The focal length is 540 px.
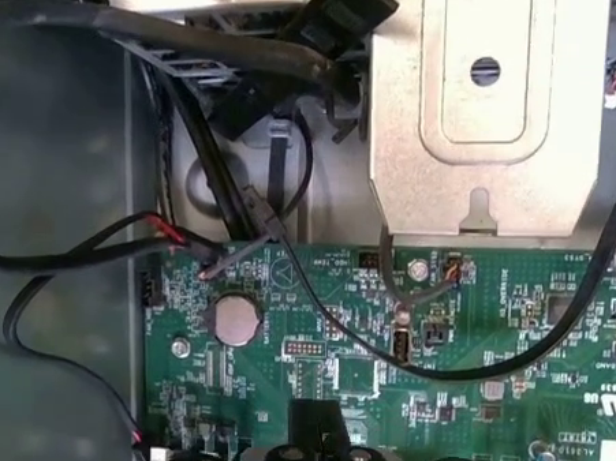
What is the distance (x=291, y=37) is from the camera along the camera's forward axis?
0.439ft

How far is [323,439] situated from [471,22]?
9.8 centimetres

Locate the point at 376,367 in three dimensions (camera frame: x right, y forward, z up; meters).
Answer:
(0.026, 0.208, -0.053)

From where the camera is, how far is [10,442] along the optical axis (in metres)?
0.140

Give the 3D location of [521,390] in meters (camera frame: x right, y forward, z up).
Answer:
(0.079, 0.200, -0.060)

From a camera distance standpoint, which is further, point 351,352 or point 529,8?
point 351,352

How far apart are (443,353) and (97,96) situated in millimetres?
159

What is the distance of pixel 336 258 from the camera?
8.22 inches

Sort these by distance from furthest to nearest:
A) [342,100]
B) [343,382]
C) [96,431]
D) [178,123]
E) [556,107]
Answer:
[178,123], [343,382], [96,431], [342,100], [556,107]

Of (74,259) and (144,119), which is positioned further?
(144,119)

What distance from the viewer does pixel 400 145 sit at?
0.404 ft

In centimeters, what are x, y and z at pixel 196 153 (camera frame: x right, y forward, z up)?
(-4.8, 23.1, 3.3)

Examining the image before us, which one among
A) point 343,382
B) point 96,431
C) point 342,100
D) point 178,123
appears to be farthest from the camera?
point 178,123

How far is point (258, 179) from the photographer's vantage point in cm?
23.0

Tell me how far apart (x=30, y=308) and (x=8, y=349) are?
0.044 ft

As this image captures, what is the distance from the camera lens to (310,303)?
211 millimetres

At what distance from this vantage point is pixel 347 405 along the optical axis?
0.210m

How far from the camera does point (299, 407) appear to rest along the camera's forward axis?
0.142 meters

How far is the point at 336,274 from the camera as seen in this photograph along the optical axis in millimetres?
209

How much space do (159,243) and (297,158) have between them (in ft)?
0.258

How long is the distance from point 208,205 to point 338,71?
0.367 feet

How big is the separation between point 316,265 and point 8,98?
0.119 metres
